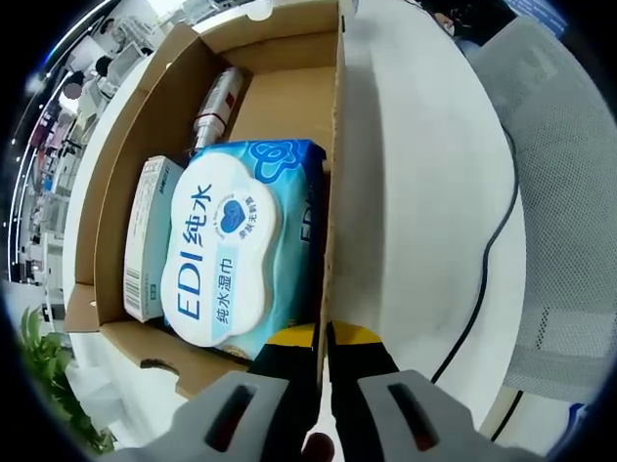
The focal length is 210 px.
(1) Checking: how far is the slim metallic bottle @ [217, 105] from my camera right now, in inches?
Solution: roughly 6.2 in
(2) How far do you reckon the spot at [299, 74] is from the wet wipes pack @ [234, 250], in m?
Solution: roughly 0.203 m
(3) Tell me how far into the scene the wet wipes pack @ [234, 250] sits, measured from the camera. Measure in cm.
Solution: roughly 9.2 cm
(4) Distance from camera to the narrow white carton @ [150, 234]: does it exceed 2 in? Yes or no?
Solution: yes
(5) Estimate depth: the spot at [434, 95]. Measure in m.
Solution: roughly 0.147 m
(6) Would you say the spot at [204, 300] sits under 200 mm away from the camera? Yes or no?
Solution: yes
